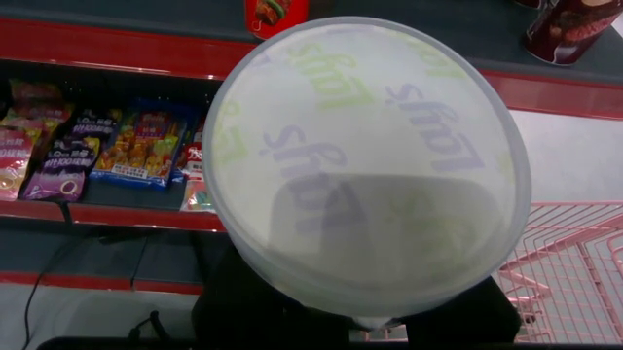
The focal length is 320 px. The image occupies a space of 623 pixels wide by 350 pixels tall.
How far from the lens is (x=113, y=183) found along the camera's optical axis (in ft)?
2.263

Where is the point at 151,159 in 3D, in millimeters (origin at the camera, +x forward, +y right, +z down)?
(706, -350, -35)

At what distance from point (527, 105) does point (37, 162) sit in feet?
3.017

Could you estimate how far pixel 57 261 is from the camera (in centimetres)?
98.5

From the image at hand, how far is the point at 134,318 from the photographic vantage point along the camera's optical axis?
0.982 meters

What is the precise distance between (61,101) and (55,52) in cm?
59.6

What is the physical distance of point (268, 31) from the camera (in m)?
0.315

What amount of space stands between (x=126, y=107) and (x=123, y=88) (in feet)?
0.162

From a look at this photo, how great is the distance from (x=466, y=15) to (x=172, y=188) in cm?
62.4

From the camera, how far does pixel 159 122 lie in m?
0.752

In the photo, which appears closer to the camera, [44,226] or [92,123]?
[92,123]

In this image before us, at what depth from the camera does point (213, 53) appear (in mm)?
328

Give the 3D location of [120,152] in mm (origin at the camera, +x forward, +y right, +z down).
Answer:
(705, -419, -53)

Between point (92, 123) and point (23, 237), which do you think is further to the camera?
point (23, 237)

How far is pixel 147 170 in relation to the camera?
69.0 cm

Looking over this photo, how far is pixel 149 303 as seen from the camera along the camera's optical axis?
1.000 metres

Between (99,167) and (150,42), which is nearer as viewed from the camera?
(150,42)
